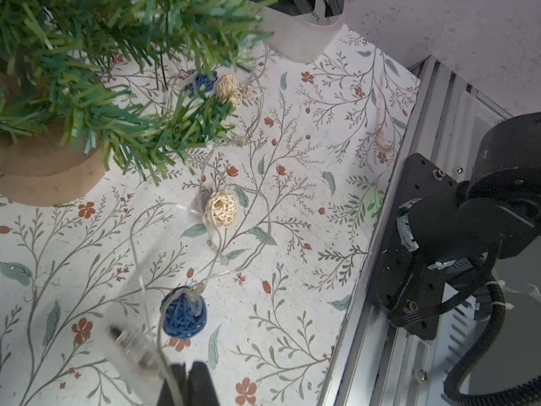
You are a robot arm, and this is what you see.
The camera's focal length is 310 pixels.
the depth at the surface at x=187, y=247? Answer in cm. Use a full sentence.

Relative to the camera, the surface at x=187, y=247 sits at a depth of 25.7 cm.

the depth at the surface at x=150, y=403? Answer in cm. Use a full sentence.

Relative to the camera, the surface at x=150, y=403 sits at a depth of 19.6 cm.

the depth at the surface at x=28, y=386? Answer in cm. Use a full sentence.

Relative to the camera, the surface at x=28, y=386 sits at a depth of 17.1 cm.

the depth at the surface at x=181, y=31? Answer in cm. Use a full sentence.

Relative to the camera, the surface at x=181, y=31 sits at a depth of 11.2 cm.

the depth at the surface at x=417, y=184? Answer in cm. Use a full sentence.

Relative to the camera, the surface at x=417, y=184 sits at a depth of 41.6 cm.

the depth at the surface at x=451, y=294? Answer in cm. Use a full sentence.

Relative to the camera, the surface at x=451, y=294 sits at a depth of 37.1 cm.

